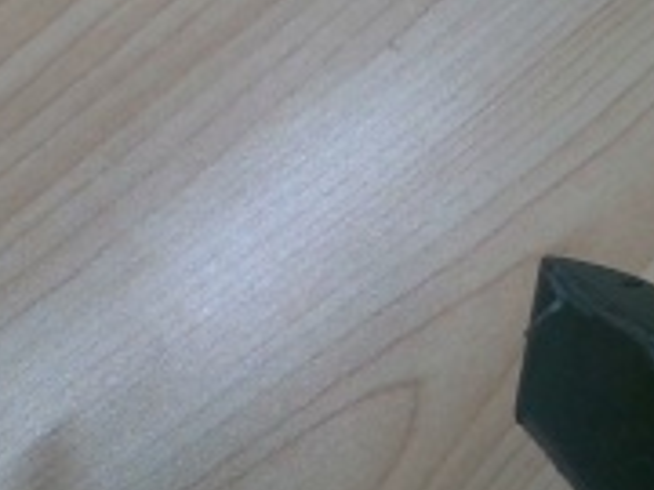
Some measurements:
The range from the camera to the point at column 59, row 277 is 13.7 cm.
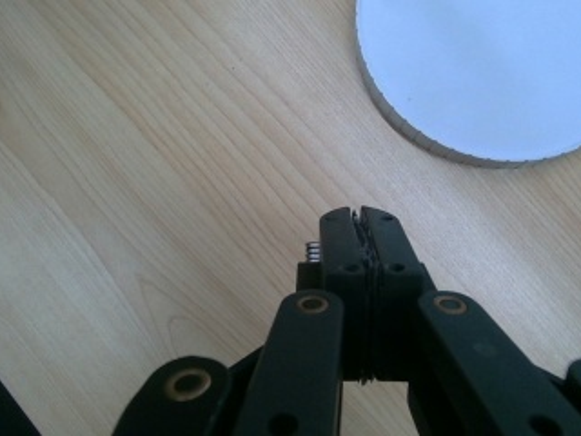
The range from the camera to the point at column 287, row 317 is 6.9 cm.
